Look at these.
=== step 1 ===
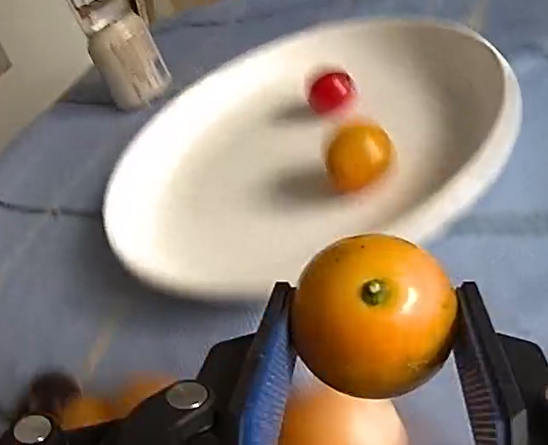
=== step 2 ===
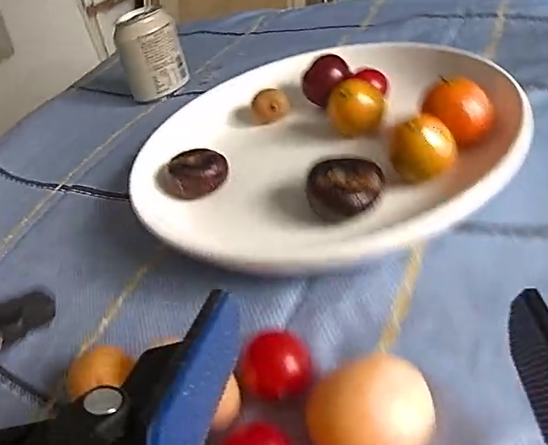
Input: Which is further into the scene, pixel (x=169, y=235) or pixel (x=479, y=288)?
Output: pixel (x=169, y=235)
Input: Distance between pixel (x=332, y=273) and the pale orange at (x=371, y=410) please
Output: about 10.5 cm
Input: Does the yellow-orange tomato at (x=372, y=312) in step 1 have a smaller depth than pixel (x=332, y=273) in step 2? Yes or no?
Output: yes
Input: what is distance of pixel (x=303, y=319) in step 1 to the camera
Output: about 10.6 cm
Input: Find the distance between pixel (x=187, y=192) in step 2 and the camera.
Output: about 33.5 cm
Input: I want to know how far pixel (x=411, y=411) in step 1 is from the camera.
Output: about 18.9 cm
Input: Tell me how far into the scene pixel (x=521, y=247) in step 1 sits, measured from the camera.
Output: about 22.0 cm
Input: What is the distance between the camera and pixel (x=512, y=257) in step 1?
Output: about 21.8 cm
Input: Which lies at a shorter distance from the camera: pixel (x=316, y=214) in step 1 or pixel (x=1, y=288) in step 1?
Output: pixel (x=316, y=214) in step 1
